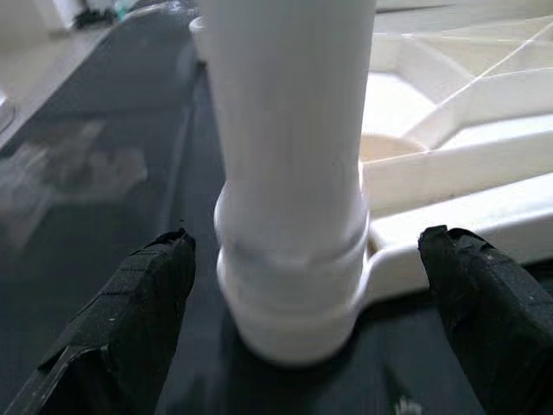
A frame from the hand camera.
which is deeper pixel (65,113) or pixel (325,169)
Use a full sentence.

Comparing pixel (325,169) and pixel (65,113), the more distant object is pixel (65,113).

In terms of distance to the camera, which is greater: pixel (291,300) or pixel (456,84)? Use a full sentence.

From the camera's viewpoint, the farther of pixel (291,300) and pixel (456,84) is pixel (456,84).

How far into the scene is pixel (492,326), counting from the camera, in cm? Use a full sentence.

Pixel (492,326) sits 6.8 centimetres from the camera.

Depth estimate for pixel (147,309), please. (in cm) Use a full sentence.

Along the camera's viewing axis, pixel (147,309) is 7.3 centimetres out.

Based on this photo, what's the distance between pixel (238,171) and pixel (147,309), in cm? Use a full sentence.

distance from pixel (238,171) to pixel (147,309) is roughly 4.1 centimetres

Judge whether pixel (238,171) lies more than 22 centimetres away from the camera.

No

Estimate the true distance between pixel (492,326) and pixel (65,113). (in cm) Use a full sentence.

The Euclidean distance from pixel (492,326) to pixel (65,113) measures 36.1 centimetres.

